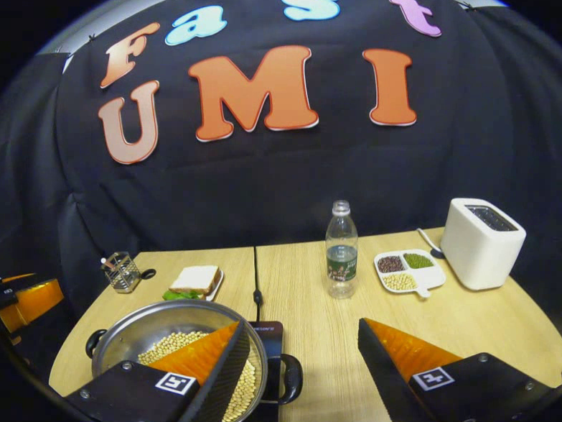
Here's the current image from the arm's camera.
If I'm looking through this camera, how far away is point column 286, row 210?
72.8 centimetres
Please compute the straight-line distance between point column 396, row 380 and point column 433, row 226.
84.0 centimetres
what is distance between point column 217, row 179 and point column 286, row 210
24.2 centimetres
How far from the camera would you say point column 433, row 226 is?
72.2 centimetres
how far away is point column 201, row 253 from the camera in this shot
68.6 centimetres
Would point column 396, row 380 be more than 4 centimetres from the camera in this shot? Yes or no?
yes
Give the 3D distance separating point column 426, row 124 and point column 397, row 182.
25.5 centimetres
What is the distance between the camera and point column 217, row 179?
67.8 centimetres
